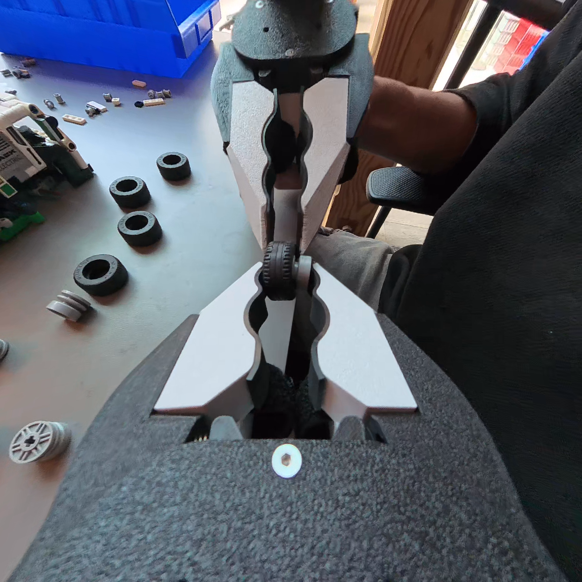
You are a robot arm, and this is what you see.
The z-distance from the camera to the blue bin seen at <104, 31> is 32.2 cm.
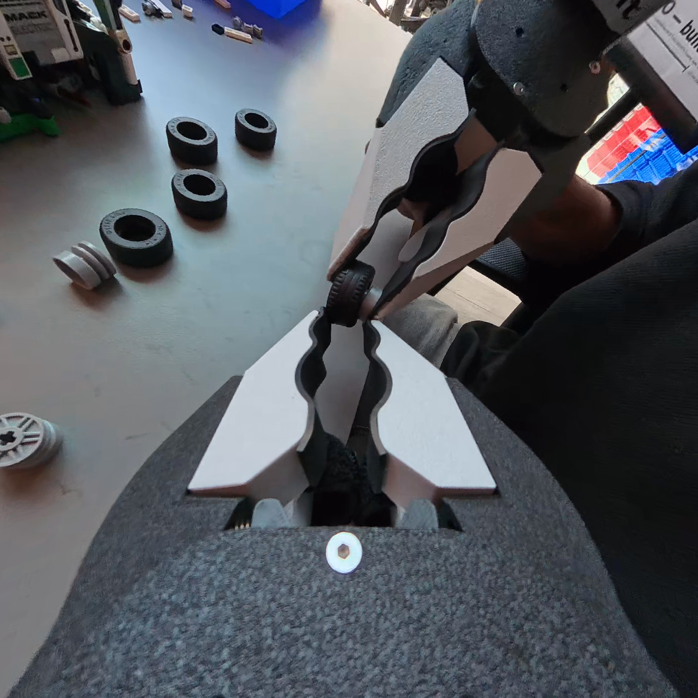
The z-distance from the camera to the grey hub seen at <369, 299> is 12.9 cm.
